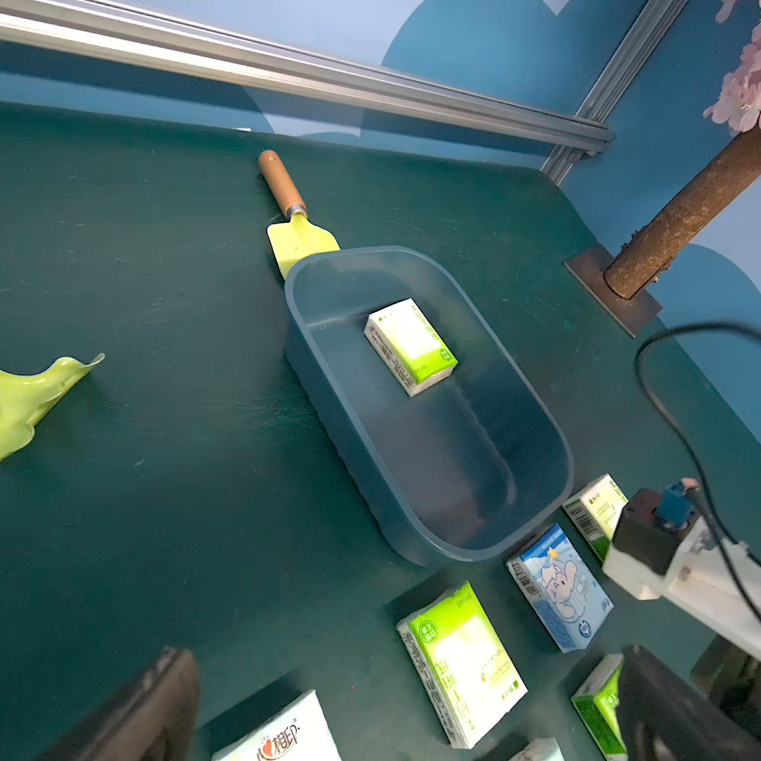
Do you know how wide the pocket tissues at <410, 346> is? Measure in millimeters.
51 millimeters

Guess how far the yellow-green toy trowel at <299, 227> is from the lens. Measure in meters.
0.392 meters

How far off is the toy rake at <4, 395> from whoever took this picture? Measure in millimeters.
236 millimeters

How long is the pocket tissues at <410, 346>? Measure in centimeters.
7.5 centimeters

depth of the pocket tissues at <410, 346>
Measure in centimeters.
35.7 centimeters

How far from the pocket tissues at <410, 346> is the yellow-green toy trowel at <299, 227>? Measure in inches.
6.0 inches

